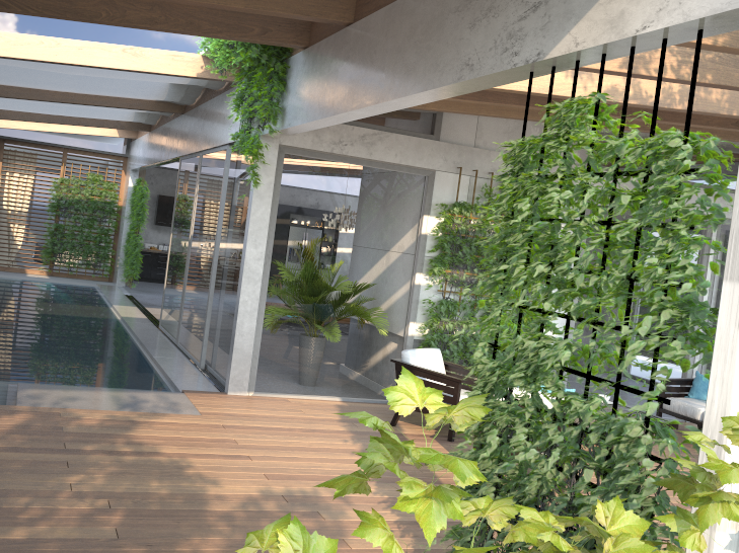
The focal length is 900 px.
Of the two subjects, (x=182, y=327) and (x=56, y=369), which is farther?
(x=182, y=327)

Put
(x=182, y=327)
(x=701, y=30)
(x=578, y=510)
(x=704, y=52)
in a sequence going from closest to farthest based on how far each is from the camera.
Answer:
1. (x=701, y=30)
2. (x=578, y=510)
3. (x=704, y=52)
4. (x=182, y=327)

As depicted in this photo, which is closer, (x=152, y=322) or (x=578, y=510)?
(x=578, y=510)

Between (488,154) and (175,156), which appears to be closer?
(488,154)

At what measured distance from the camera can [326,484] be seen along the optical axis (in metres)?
1.97

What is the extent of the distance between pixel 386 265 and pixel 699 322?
269 inches

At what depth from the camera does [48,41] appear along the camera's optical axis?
31.6ft

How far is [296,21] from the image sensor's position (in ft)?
26.0

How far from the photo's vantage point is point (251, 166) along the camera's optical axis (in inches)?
348

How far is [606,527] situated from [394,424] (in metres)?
6.49

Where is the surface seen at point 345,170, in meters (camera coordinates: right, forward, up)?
(-0.26, 9.66, 1.14)

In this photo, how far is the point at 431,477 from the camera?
7.05m

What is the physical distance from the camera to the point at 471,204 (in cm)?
997

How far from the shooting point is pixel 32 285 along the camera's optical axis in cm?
1924

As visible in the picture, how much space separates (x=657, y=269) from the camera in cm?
329

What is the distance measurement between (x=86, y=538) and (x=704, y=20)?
391cm

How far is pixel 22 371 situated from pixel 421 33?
626 cm

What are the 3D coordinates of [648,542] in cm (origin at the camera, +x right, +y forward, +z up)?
(75, 245, -72)

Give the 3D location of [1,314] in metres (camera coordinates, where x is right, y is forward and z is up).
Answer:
(-5.70, 13.91, -0.59)

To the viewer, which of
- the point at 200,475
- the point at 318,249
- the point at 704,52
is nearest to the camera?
the point at 200,475

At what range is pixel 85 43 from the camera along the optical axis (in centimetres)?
978

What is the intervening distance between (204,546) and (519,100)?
5502 millimetres

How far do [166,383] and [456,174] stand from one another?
13.1 feet
